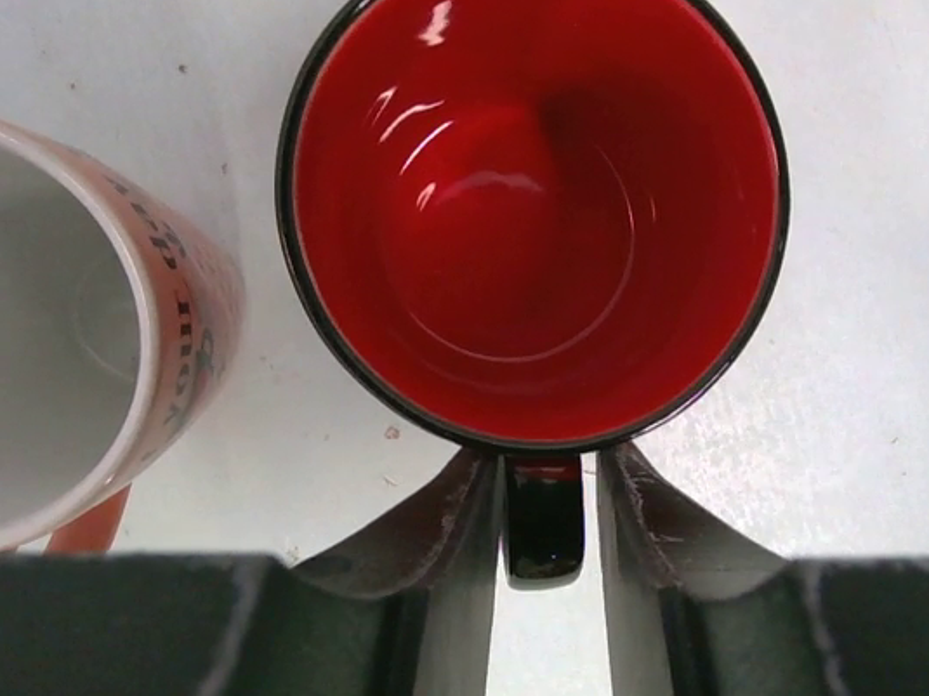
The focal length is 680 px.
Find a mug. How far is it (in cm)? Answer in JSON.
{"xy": [535, 165], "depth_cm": 16.9}
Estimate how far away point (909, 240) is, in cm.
21.6
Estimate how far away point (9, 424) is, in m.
0.140
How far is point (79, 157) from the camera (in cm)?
10.9
